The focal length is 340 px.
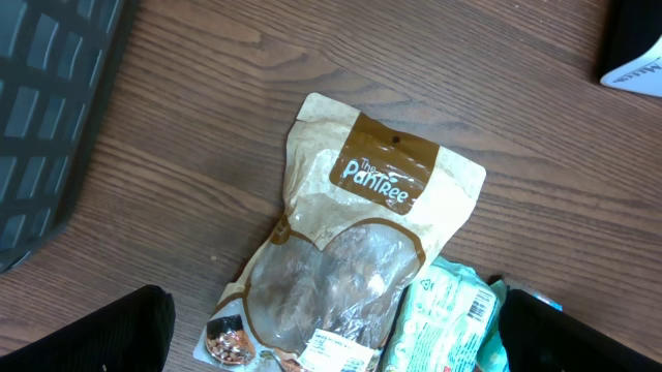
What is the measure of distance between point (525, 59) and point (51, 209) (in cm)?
38.5

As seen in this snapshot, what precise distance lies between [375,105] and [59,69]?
210 mm

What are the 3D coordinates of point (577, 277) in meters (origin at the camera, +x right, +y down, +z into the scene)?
(0.222, 0.082, 0.301)

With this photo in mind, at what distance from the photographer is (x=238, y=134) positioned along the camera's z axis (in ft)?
0.887

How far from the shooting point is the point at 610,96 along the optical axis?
0.293 m

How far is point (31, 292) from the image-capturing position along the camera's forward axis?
266 mm

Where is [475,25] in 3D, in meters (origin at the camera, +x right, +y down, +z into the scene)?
(0.120, -0.136, 0.280)

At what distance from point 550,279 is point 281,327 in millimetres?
240

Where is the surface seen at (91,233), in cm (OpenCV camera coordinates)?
(-19.2, 3.7, 26.6)

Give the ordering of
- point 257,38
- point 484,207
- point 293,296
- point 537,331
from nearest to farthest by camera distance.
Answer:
point 537,331
point 293,296
point 257,38
point 484,207

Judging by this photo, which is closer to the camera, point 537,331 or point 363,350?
point 537,331

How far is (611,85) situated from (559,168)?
85mm

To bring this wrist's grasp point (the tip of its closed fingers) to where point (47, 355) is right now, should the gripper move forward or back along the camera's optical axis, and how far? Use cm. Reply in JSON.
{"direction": "back", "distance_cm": 3.7}

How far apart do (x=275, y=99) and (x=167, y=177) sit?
0.107 metres

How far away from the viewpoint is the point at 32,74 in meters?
0.169

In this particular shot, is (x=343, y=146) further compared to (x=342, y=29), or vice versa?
(x=342, y=29)

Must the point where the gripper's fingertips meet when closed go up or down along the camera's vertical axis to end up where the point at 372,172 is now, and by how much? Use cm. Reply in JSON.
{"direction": "up", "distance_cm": 4.5}

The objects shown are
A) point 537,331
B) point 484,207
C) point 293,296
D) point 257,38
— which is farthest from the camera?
point 484,207

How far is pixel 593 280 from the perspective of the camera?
0.303 meters

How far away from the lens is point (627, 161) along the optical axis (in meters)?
0.298

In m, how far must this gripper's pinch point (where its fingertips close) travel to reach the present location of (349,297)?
0.159

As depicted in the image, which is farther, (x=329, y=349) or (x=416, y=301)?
(x=416, y=301)

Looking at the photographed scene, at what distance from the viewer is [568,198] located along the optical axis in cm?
29.6

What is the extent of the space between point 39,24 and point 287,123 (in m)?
0.155

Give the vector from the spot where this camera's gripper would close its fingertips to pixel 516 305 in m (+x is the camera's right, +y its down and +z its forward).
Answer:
(0.049, -0.003, -0.008)

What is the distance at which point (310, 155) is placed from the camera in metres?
0.247

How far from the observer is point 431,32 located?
278mm
